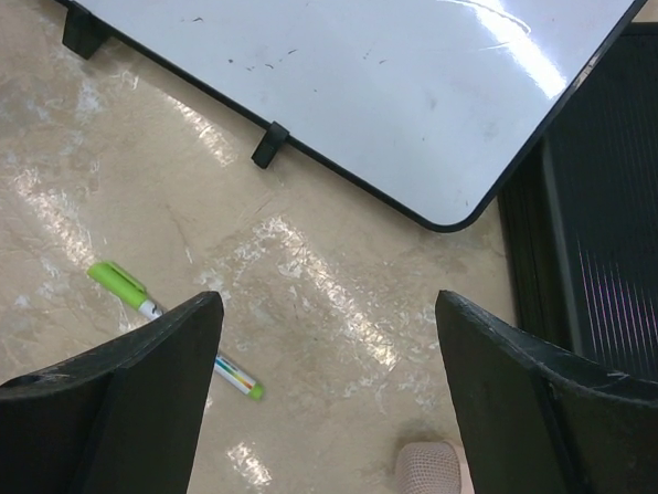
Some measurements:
Operator: Checking: how far is the spot at pixel (407, 254) from my camera right now?
a) 0.322 m
b) 0.505 m
Robot: a) 0.322 m
Operator: Tell which is farther away: the spot at pixel (147, 186) or the spot at pixel (19, 409).
a) the spot at pixel (147, 186)
b) the spot at pixel (19, 409)
Robot: a) the spot at pixel (147, 186)
Operator: What depth does the camera see the spot at pixel (336, 489) at?
a) 0.297 m
b) 0.489 m
Robot: a) 0.297 m
Operator: what depth is the spot at pixel (188, 13) at
a) 0.145 m
b) 0.273 m
Robot: b) 0.273 m
Operator: ok so the spot at pixel (533, 447) and the spot at pixel (317, 77), which one is further away from the camera in this shot
a) the spot at pixel (533, 447)
b) the spot at pixel (317, 77)
Robot: b) the spot at pixel (317, 77)
Operator: Compute the norm of the vector from the spot at pixel (336, 489) to the spot at pixel (317, 77).
a) 0.274 m
b) 0.096 m
c) 0.163 m
Robot: a) 0.274 m
Operator: Tell me the distance between the spot at pixel (147, 186) and the spot at pixel (407, 254).
a) 0.393 m
b) 0.275 m
c) 0.193 m
Robot: c) 0.193 m
